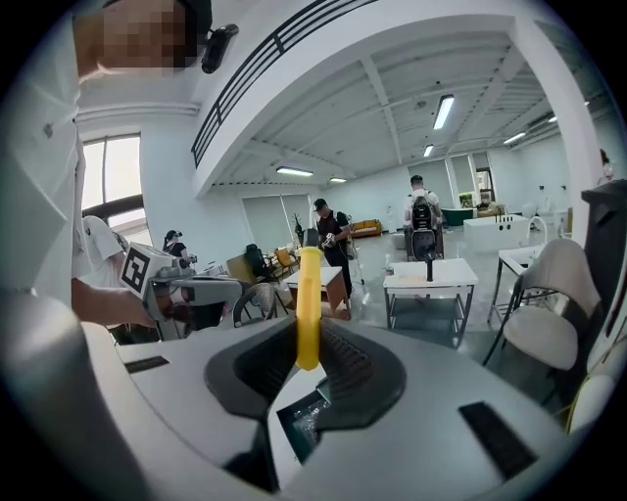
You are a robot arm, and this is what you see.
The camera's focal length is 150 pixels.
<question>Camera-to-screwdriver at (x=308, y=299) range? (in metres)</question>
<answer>Approximately 0.10 m.</answer>
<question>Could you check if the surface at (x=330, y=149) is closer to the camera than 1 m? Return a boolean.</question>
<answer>False</answer>
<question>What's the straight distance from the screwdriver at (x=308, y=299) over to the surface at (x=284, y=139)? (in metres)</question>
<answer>Approximately 2.98 m.</answer>
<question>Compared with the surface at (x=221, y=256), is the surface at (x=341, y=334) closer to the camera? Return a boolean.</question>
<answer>True</answer>
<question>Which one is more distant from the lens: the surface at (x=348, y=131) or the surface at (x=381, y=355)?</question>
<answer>The surface at (x=348, y=131).</answer>
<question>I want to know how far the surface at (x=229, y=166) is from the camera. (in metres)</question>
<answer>Approximately 2.62 m.</answer>
